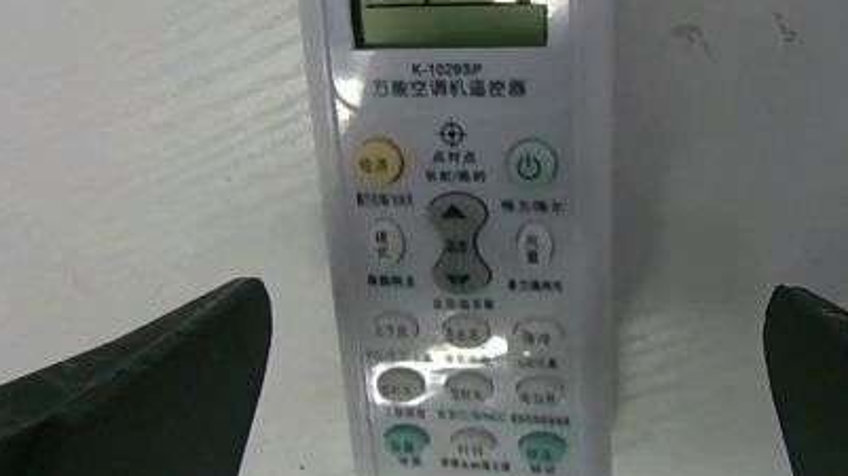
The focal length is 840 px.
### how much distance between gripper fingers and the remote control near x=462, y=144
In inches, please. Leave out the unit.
1.2

